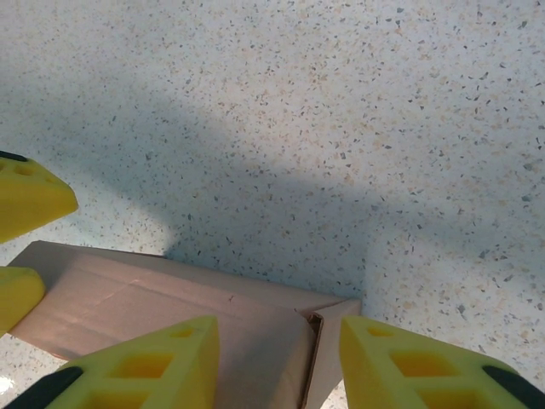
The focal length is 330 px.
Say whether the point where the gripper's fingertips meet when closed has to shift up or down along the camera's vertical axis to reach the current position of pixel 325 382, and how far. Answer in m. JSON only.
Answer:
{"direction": "down", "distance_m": 0.036}

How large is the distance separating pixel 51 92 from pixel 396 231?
1.252 feet

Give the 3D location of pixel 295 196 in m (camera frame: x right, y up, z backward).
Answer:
(0.014, 0.008, -0.226)

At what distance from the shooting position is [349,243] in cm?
20.7

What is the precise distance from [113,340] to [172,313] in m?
0.024

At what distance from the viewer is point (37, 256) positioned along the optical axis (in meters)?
0.160

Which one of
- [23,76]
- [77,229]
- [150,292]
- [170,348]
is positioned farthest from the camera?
[23,76]

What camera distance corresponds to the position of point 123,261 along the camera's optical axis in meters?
0.146

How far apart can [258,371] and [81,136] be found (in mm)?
316

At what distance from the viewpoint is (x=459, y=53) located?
201 millimetres

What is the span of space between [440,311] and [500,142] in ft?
0.326

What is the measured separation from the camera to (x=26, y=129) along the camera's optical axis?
1.199ft

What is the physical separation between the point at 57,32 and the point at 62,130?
0.130 metres

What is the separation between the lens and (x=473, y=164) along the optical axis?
7.39 inches

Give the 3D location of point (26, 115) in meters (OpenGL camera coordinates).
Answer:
(-0.277, 0.104, -0.370)

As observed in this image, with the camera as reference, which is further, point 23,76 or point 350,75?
point 23,76

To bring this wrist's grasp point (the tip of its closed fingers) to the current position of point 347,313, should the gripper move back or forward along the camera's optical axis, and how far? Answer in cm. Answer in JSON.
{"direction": "forward", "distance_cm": 6.8}

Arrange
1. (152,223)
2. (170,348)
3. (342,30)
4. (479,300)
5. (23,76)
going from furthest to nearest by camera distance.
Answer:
(23,76) > (152,223) > (342,30) > (479,300) > (170,348)

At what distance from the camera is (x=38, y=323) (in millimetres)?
136

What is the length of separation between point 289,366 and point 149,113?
262mm

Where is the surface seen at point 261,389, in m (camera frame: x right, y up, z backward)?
(-0.004, -0.053, -0.096)

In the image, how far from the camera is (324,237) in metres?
0.213

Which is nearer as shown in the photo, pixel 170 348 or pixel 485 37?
pixel 170 348

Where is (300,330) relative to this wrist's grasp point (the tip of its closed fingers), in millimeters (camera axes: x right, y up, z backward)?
(7, -4, -12)

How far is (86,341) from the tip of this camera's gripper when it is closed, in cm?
8.0

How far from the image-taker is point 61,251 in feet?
0.514

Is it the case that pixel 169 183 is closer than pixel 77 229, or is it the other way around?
pixel 169 183
